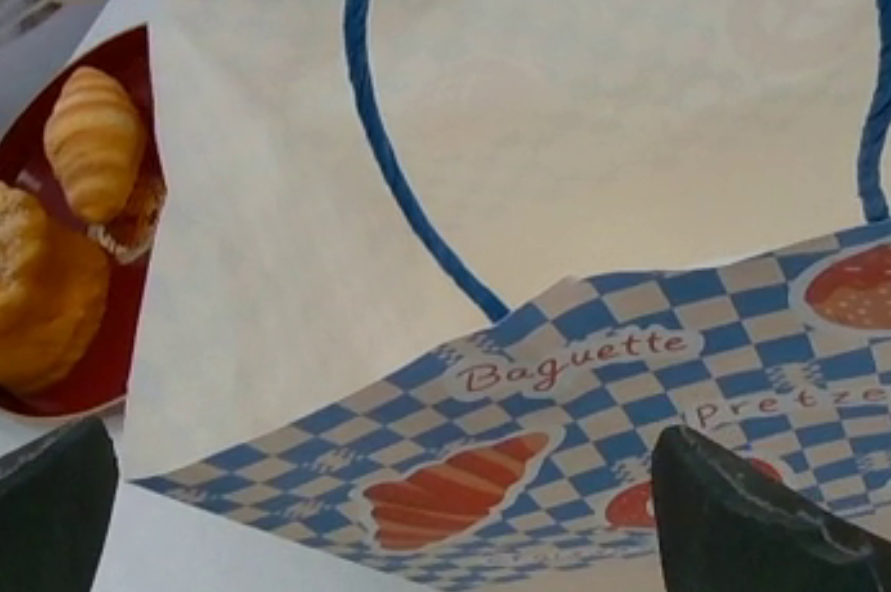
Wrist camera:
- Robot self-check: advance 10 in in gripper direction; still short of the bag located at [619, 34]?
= no
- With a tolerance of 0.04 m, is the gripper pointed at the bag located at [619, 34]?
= no
